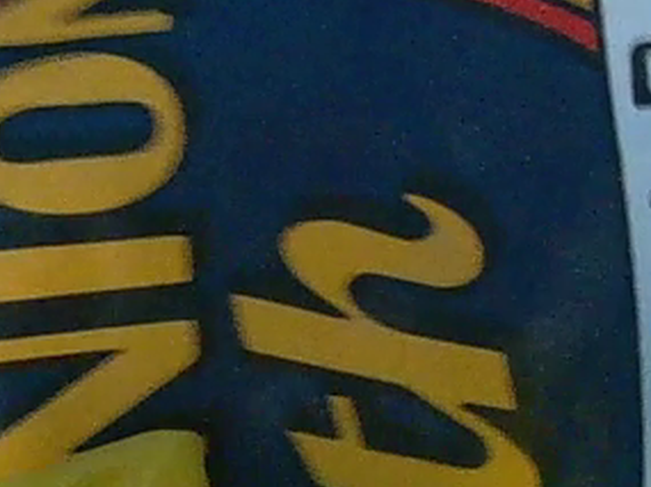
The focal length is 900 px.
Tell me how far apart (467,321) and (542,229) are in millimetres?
13

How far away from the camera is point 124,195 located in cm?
9.7

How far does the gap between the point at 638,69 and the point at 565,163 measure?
0.54 inches

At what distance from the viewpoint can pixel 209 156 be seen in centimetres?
9.7

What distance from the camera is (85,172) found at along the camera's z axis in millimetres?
97

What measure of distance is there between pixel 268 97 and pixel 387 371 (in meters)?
0.032

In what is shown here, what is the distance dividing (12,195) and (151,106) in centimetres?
1.7

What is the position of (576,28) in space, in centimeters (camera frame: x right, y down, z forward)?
(2.8, -2.4, 9.7)

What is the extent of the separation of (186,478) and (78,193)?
0.102 ft

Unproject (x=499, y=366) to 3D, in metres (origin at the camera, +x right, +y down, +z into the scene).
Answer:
(0.019, 0.013, 0.098)

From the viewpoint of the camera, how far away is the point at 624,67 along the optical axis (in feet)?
0.319

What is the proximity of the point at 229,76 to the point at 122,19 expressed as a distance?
1.3 centimetres

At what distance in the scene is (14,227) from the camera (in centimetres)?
9.7

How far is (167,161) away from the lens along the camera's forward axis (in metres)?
0.097

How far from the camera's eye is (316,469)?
10.0cm

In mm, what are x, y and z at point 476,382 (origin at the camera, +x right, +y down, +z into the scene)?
(17, 15, 98)

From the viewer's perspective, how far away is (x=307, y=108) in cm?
9.7

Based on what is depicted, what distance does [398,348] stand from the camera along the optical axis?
0.322ft
